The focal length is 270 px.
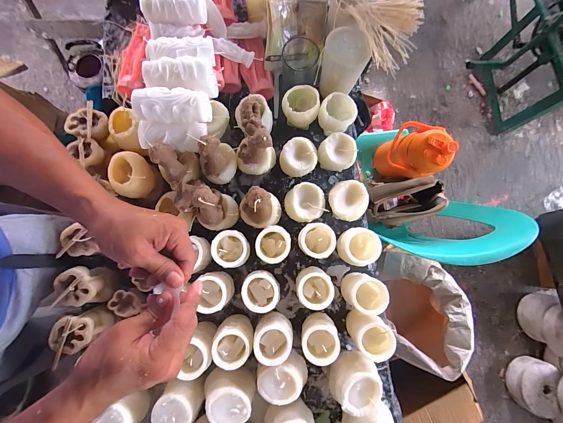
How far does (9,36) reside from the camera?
4.190 feet

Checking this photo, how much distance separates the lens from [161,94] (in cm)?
42.2

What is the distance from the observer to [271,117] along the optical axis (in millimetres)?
539

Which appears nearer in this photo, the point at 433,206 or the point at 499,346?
the point at 433,206

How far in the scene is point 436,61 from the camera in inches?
55.50

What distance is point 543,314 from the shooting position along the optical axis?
1.122m

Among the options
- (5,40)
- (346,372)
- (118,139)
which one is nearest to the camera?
(346,372)

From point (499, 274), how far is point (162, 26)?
1556 millimetres

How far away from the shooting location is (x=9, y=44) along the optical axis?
1.289 m

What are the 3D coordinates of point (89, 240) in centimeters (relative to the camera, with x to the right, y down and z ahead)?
(-32.9, 5.0, 46.6)

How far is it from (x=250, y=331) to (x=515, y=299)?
135.9 centimetres

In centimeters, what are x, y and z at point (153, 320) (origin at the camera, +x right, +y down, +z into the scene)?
(-13.6, 11.6, 28.8)

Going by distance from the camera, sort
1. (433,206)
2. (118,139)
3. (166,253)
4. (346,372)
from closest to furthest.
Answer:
(166,253) < (346,372) < (118,139) < (433,206)

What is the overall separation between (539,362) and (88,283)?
5.317ft

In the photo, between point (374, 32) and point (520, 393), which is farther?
point (520, 393)

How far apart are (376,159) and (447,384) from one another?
83.5 centimetres

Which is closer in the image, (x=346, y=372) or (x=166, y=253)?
(x=166, y=253)

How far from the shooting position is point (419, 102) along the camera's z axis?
1381 mm

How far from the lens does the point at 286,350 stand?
43.3cm

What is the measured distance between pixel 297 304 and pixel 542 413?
1.281m

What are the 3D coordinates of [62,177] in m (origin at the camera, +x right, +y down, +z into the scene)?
(-0.239, -0.037, 0.296)

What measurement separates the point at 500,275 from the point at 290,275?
3.969ft

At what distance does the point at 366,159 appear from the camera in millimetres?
940
